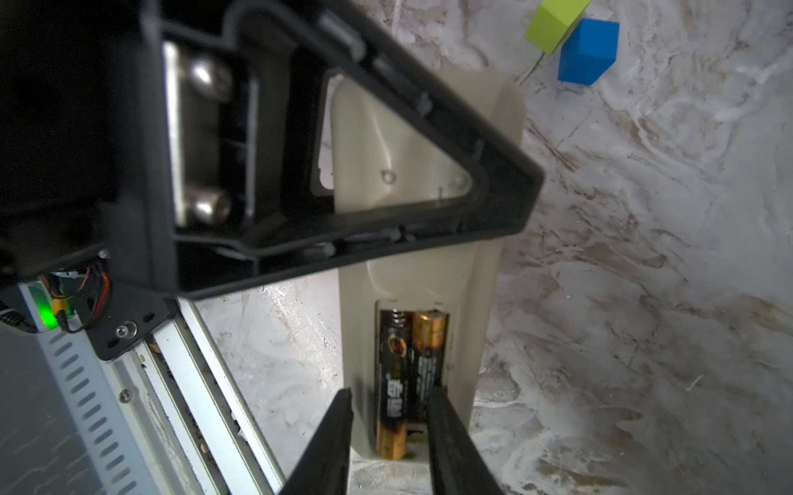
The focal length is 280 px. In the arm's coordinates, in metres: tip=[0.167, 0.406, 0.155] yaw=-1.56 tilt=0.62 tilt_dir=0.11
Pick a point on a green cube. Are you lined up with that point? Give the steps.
Green cube: pixel (546, 24)
Spot straight below the gripper: (386, 403)
Offset right in the picture ≈ 0.127 m
Offset up in the picture ≈ 0.239 m
Picture right, in the arm's axes = (cos(yaw), sin(yaw)) = (cos(-1.56), sin(-1.56)) = (0.011, -1.000)
Picture up, in the arm's axes = (-sin(yaw), cos(yaw)) = (1.000, 0.011)
Move = offset right * picture right + offset up * picture up = 0.127 * (0.011, -1.000) + 0.239 * (1.000, 0.011) = (0.240, -0.124) m
Goal = tip + move = (0.167, 0.406) + (0.240, -0.124) = (0.407, 0.282) m
Length of the move = sqrt(0.240^2 + (-0.124)^2) = 0.270 m
Lined up (within 0.02 m)? 0.270 >= 0.02, so no
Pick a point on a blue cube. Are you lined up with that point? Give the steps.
Blue cube: pixel (590, 45)
Spot straight below the gripper: (386, 403)
Offset right in the picture ≈ 0.154 m
Offset up in the picture ≈ 0.212 m
Picture right, in the arm's axes = (cos(yaw), sin(yaw)) = (cos(-1.56), sin(-1.56)) = (0.011, -1.000)
Picture up, in the arm's axes = (-sin(yaw), cos(yaw)) = (1.000, 0.011)
Move = offset right * picture right + offset up * picture up = 0.154 * (0.011, -1.000) + 0.212 * (1.000, 0.011) = (0.214, -0.152) m
Goal = tip + move = (0.167, 0.406) + (0.214, -0.152) = (0.381, 0.254) m
Length of the move = sqrt(0.214^2 + (-0.152)^2) = 0.262 m
Lined up (within 0.02 m)? 0.262 >= 0.02, so no
